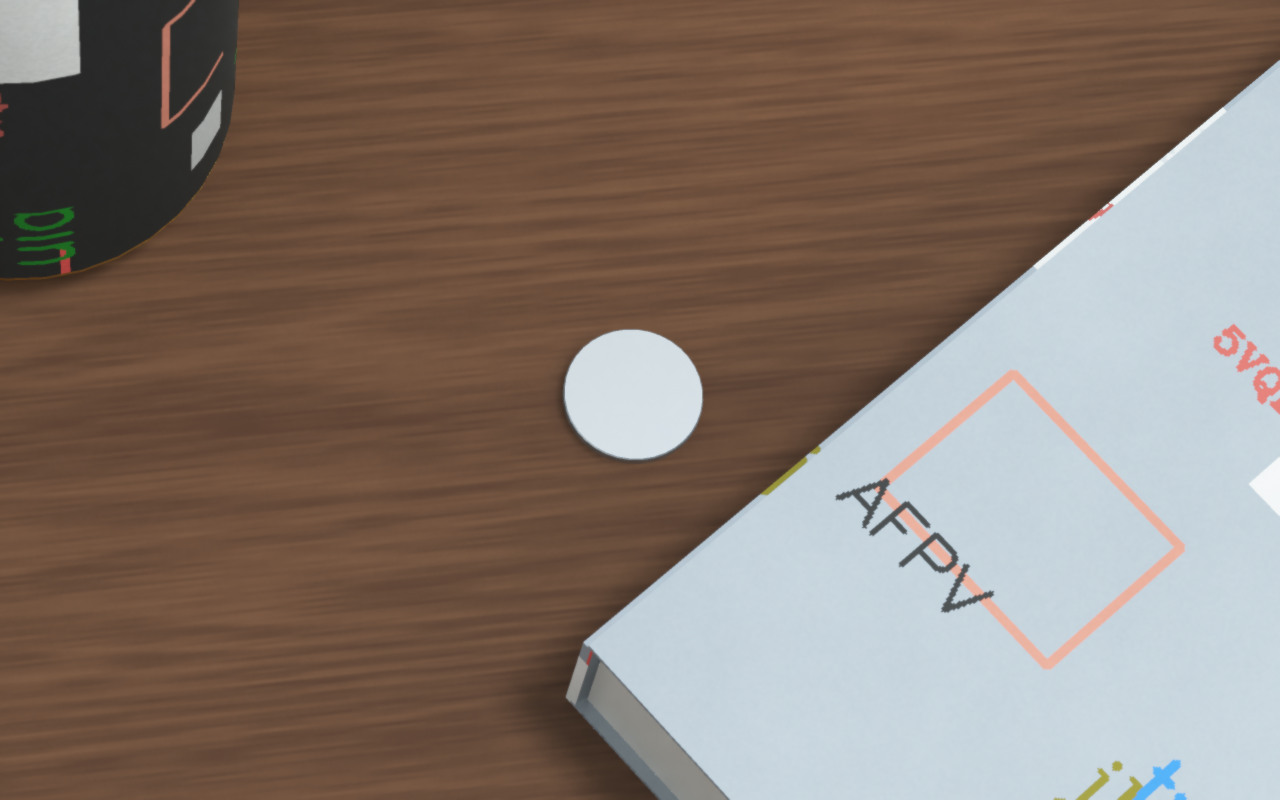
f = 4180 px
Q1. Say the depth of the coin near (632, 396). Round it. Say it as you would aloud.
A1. sixty-four centimetres

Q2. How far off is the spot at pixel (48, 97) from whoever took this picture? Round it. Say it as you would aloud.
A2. fifty-seven centimetres

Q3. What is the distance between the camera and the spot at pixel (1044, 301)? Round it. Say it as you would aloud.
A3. sixty-two centimetres

